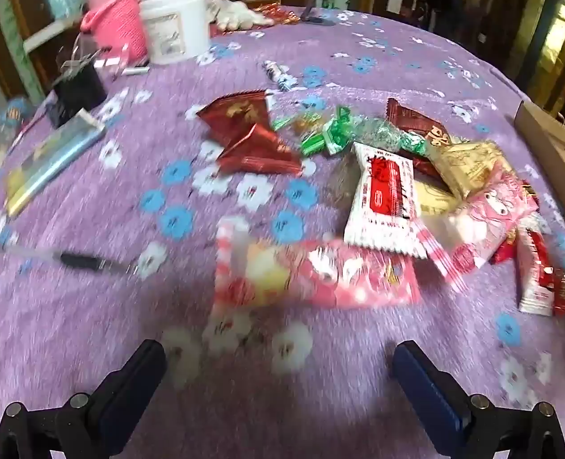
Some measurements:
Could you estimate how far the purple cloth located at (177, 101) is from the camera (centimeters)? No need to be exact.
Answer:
Roughly 22 centimetres
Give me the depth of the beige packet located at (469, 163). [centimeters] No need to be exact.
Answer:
Roughly 15 centimetres
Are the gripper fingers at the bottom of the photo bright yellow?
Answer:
No, they are black.
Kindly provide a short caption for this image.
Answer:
Colourful wrapped treats lie on a flowered tablecloth before a robotic gripper.
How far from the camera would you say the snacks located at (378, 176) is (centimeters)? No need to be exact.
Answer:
Roughly 13 centimetres
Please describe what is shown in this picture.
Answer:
A black two-fingered gripper faces a table covered with a floral cloth, on which lie assorted wrapped sweets, a pen-like object and, towards the back, a white tub and a pink container.
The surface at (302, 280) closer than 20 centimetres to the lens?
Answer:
Yes
